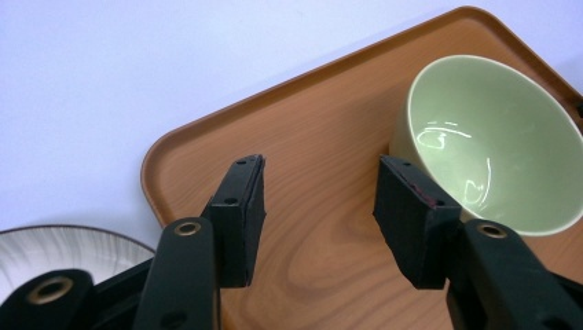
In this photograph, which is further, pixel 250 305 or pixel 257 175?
pixel 250 305

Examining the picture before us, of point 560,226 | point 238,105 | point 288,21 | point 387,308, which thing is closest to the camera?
point 560,226

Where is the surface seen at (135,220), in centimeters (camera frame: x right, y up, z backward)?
(-9.6, -3.4, -18.3)

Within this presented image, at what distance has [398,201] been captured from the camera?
90mm

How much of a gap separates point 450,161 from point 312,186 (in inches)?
4.42

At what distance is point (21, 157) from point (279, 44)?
203mm

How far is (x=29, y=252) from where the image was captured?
15.2 cm

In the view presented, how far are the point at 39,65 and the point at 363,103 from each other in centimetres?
24.5

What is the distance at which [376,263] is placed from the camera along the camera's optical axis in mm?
199

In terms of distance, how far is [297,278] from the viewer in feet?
0.612

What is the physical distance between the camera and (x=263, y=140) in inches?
8.68

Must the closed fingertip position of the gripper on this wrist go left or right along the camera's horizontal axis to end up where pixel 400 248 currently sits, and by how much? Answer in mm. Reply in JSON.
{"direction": "right", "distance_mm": 23}

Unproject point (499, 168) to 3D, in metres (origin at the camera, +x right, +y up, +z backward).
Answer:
(0.157, -0.002, -0.224)

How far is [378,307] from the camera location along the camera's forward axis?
0.188 metres

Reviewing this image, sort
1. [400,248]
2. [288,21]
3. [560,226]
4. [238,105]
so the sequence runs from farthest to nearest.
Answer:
[288,21]
[238,105]
[560,226]
[400,248]

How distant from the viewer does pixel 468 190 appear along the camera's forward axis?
0.224 m

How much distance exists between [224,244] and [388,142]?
0.634 feet

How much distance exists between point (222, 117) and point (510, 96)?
0.675 feet

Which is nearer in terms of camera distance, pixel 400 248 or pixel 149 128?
pixel 400 248

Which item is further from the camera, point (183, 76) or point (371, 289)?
point (183, 76)

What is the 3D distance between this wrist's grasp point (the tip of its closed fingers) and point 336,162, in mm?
113

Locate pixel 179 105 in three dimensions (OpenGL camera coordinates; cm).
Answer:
(-8.3, 4.5, -22.0)

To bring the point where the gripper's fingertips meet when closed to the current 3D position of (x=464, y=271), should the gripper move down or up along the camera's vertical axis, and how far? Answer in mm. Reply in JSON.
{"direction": "down", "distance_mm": 18}

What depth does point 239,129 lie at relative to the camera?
22.0 centimetres

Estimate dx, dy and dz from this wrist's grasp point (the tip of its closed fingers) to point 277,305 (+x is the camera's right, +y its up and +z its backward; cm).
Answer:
(-1.8, -7.7, -6.5)

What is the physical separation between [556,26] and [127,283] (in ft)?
1.579

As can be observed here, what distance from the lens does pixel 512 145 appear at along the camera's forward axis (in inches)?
8.59
